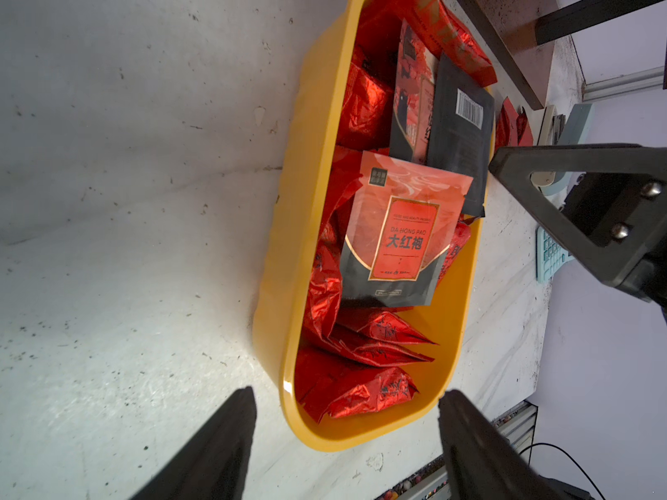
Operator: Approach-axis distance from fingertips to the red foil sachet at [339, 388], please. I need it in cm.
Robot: 4
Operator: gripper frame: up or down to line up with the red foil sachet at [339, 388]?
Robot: down
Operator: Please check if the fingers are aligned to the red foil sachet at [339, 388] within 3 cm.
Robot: no
